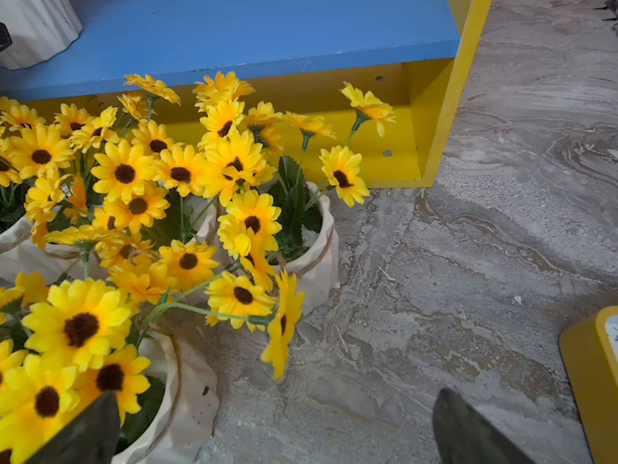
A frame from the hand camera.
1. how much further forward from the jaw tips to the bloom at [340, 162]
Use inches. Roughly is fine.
5 inches
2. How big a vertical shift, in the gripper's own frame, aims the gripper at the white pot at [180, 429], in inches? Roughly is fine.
4 inches down
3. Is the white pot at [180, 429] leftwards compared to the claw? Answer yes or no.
Yes
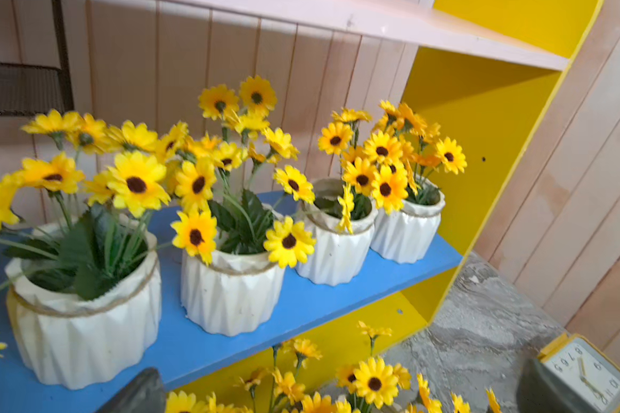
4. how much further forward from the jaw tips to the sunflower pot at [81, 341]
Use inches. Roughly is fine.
4 inches
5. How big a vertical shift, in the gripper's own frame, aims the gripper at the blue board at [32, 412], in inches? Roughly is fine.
6 inches down
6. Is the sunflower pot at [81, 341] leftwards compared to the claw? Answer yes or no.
Yes
